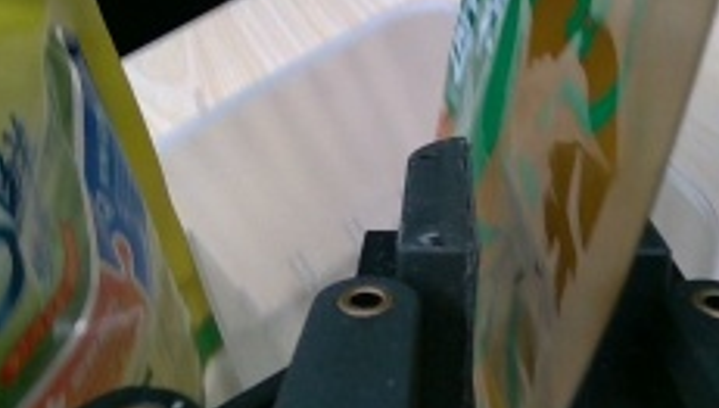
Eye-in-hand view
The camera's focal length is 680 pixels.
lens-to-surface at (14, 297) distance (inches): 4.7
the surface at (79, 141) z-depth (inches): 5.8
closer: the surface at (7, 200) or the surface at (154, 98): surface at (7, 200)
